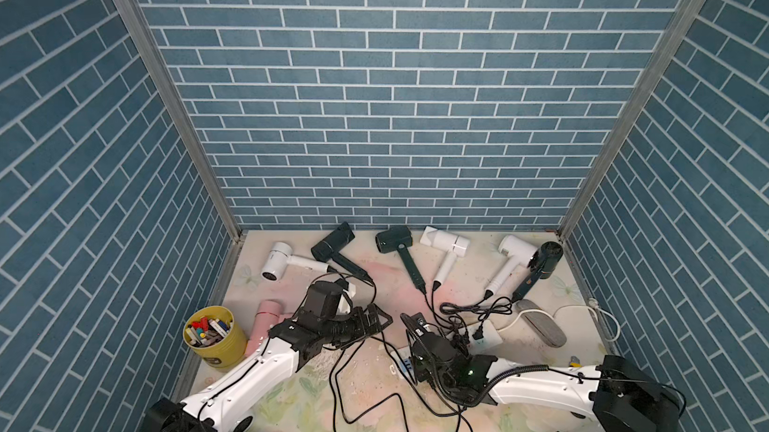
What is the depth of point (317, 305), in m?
0.64
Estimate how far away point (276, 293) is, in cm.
107.3
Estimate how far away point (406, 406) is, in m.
0.85
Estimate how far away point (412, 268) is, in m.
1.10
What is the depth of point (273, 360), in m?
0.54
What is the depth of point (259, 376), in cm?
51.1
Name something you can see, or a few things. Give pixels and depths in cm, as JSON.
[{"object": "dark green dryer angled nozzle", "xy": [329, 249], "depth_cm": 111.4}, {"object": "dark green dryer right corner", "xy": [542, 263], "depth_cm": 106.8}, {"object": "white hair dryer", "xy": [278, 257], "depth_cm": 109.3}]
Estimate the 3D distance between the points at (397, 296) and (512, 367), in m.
0.52
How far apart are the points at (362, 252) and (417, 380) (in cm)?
50.9
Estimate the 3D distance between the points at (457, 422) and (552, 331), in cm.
36.9
